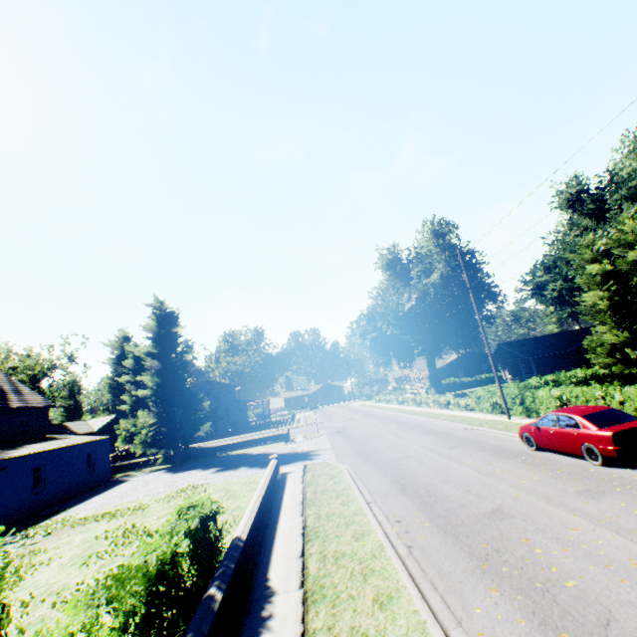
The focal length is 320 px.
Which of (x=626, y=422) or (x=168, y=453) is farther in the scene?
(x=168, y=453)

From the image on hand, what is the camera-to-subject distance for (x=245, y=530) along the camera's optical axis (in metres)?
8.20

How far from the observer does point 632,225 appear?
26344 mm

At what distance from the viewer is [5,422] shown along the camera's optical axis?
23.6 metres

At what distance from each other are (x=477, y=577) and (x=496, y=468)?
6.92 metres

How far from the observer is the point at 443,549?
7145mm

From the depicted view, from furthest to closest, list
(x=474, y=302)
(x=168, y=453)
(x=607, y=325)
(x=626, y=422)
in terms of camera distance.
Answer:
(x=168, y=453)
(x=607, y=325)
(x=474, y=302)
(x=626, y=422)

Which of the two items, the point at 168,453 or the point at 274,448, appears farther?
the point at 168,453

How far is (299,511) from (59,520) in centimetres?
1409

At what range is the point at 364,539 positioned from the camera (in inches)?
316

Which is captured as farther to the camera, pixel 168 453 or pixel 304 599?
pixel 168 453

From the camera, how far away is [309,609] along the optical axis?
5.80 m

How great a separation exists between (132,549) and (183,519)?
15.5 feet

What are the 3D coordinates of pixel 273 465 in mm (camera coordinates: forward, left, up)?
(15867, 2256, -7314)

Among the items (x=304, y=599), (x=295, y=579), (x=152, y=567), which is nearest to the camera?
(x=152, y=567)

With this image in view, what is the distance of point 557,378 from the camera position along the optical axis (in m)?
25.8

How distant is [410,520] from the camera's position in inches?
352

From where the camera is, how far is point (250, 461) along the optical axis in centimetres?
2311

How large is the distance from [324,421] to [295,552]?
36.3 meters

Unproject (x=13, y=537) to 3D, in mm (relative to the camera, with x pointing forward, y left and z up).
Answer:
(14484, 13873, -9981)

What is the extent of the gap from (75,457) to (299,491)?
1983cm

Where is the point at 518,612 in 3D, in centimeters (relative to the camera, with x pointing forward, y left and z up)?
(501, -314, -462)

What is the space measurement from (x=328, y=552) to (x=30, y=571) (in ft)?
33.2
